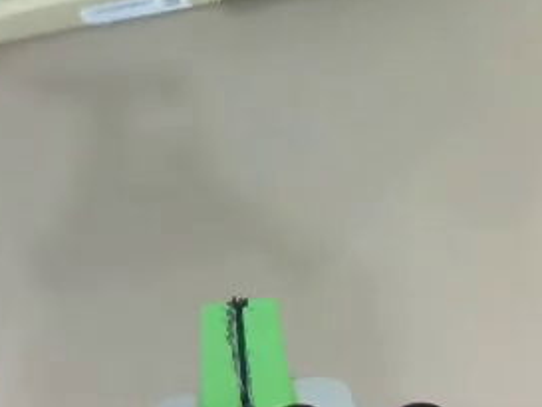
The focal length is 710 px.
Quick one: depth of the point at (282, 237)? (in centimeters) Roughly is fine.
Estimated at 42 cm.

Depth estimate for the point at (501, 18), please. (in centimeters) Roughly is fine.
41 cm from the camera.

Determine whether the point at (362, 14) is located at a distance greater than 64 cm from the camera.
no

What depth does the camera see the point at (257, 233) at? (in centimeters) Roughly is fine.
I'd estimate 42 cm.

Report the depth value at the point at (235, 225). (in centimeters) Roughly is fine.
The depth is 42 cm.

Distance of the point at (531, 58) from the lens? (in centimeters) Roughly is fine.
42 cm, roughly.

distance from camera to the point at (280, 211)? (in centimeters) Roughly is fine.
It's about 42 cm away.

